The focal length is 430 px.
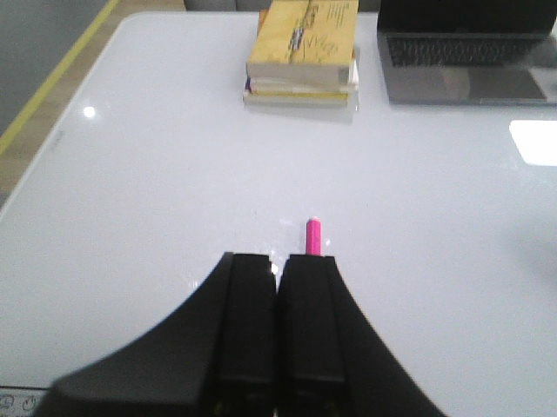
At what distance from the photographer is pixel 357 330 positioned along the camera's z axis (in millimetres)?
85

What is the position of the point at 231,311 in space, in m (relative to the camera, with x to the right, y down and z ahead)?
(-0.010, 0.026, 0.089)

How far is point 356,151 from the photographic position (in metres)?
0.555

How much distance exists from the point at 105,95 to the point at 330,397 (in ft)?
2.181

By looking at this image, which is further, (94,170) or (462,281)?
(94,170)

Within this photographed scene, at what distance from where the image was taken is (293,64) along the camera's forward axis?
584 mm

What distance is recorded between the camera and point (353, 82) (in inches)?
23.61

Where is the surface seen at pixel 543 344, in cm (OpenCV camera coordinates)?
(23.4, 13.8, 38.0)

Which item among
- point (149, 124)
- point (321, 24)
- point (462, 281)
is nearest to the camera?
point (462, 281)

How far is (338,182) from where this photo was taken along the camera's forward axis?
20.43 inches

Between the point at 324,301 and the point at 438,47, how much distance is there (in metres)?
0.710

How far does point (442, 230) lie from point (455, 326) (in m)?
0.110

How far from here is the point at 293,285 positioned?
99mm

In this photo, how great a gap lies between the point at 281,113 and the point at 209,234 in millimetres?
229

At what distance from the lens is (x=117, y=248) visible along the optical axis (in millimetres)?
463

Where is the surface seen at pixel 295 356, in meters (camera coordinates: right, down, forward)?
(0.003, 0.029, 0.075)

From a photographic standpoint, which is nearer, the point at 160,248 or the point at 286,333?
the point at 286,333

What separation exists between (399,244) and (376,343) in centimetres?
39.0

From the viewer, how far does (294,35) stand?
637 mm

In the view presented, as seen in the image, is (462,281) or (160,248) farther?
(160,248)

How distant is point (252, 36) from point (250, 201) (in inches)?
15.40

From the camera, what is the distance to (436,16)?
0.727 m

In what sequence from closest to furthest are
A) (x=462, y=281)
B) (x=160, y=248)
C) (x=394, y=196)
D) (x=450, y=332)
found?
1. (x=450, y=332)
2. (x=462, y=281)
3. (x=160, y=248)
4. (x=394, y=196)
